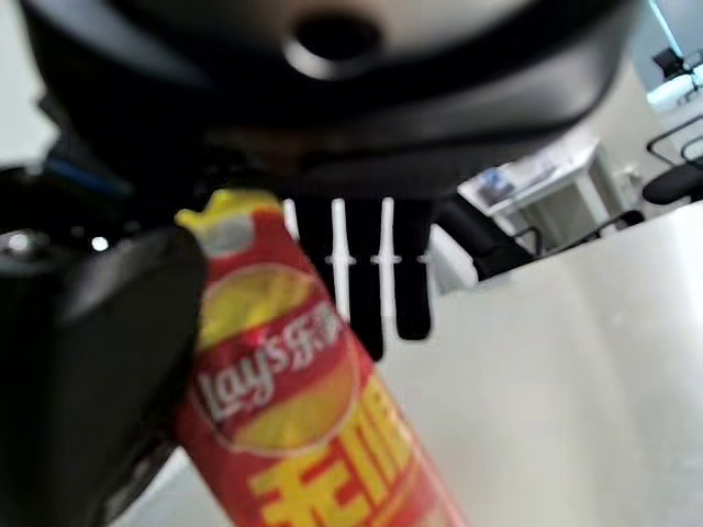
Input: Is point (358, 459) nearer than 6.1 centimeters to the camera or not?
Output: No.
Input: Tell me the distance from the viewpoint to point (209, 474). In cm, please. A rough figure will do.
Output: 10 centimeters.
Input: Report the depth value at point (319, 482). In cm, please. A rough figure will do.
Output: 10 centimeters.
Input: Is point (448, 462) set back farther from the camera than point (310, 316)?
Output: Yes.
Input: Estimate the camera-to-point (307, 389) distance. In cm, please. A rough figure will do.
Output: 11 centimeters.
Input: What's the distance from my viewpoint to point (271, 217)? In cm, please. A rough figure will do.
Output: 12 centimeters.
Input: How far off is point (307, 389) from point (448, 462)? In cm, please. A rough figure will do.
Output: 21 centimeters.
